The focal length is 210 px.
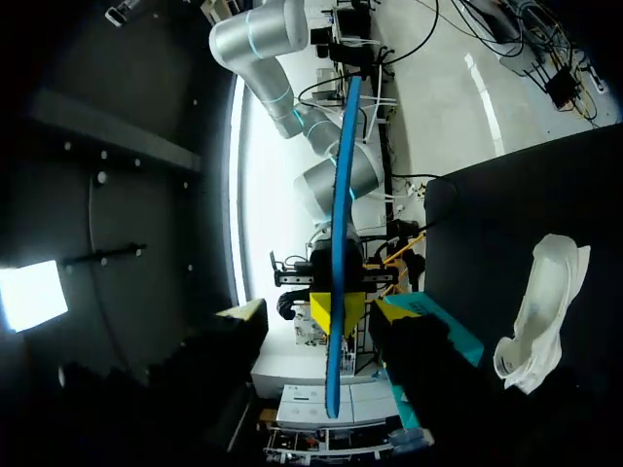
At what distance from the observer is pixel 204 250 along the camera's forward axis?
296.1 cm

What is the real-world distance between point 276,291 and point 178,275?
1.64 metres

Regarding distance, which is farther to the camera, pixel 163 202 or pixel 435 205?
pixel 163 202

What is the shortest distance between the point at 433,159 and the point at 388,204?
1422 mm

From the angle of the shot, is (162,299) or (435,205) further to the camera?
(162,299)

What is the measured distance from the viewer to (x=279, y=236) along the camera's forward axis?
3145mm

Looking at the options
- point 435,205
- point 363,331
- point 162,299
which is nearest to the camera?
point 435,205

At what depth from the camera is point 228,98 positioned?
8.853 feet

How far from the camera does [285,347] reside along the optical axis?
346.2 centimetres

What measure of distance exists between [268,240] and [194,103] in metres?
2.82

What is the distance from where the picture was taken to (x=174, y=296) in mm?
2415

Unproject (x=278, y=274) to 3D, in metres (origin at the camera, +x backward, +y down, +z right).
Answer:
(-0.240, 0.055, -0.045)

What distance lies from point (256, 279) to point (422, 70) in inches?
147.29

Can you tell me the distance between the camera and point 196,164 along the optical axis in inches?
104.27

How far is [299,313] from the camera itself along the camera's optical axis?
3323 mm

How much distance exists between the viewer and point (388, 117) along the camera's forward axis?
275.0 cm

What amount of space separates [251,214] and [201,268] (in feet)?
4.08

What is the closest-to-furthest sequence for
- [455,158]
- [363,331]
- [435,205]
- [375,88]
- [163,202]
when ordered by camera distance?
[435,205], [455,158], [163,202], [375,88], [363,331]

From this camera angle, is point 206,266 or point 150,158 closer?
point 150,158

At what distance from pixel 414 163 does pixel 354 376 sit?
3436mm

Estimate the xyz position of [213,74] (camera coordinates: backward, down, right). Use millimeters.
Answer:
(-2622, -2855, -1891)

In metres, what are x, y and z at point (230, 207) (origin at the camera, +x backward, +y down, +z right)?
(-2.850, -0.315, -1.273)

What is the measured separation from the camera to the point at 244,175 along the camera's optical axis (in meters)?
3.06
